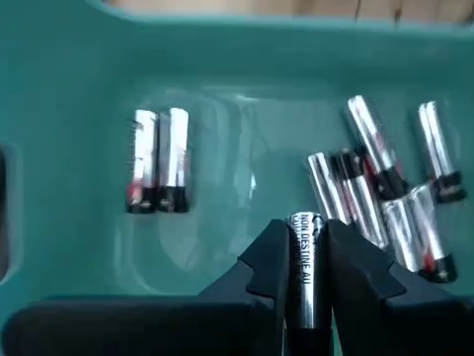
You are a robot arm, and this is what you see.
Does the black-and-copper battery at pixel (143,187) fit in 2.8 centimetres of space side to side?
yes
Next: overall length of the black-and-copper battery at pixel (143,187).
4.8 centimetres
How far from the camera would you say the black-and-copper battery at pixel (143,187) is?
14.8 centimetres
